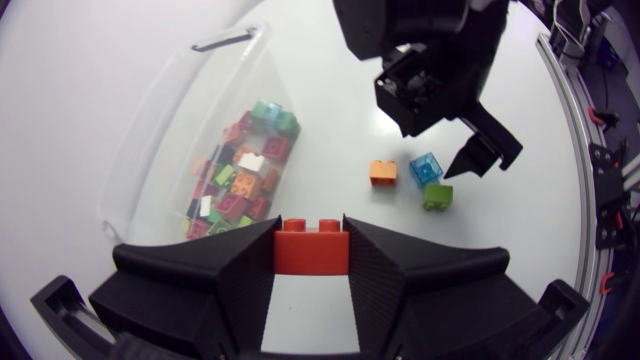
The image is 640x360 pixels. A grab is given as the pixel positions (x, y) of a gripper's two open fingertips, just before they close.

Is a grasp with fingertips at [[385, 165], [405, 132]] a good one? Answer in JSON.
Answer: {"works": false, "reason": "finger_hits_object"}

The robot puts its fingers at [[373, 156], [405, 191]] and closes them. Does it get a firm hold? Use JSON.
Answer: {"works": true}

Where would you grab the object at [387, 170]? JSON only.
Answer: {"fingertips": [[385, 201], [388, 153]]}

